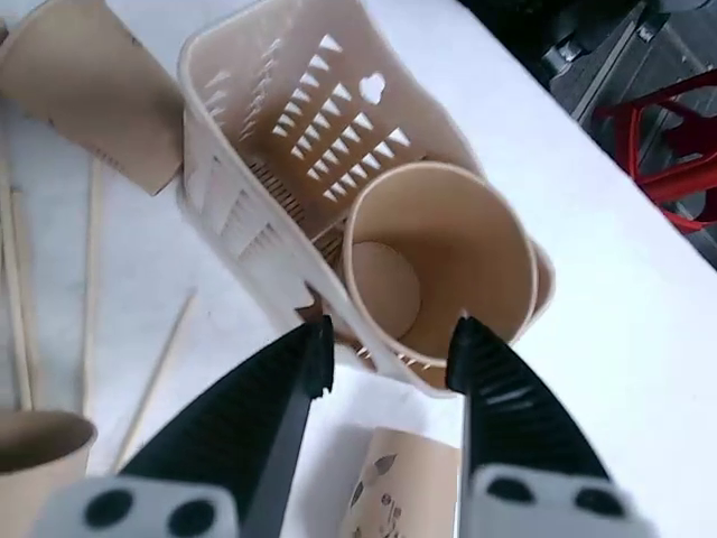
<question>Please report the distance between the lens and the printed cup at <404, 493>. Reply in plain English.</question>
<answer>It's about 26.7 cm away.</answer>
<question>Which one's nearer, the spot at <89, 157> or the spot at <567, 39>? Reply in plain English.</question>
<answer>The spot at <89, 157> is closer to the camera.</answer>
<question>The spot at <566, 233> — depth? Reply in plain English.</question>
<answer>Depth: 41.6 cm.</answer>
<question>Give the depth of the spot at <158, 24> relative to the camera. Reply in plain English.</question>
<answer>Approximately 32.0 cm.</answer>
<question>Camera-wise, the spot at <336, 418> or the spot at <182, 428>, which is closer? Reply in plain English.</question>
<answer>The spot at <182, 428> is closer to the camera.</answer>
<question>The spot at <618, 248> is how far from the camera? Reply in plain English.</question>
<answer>Depth: 43.5 cm.</answer>
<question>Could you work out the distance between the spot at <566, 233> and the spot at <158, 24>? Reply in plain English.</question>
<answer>The distance is about 33.5 cm.</answer>
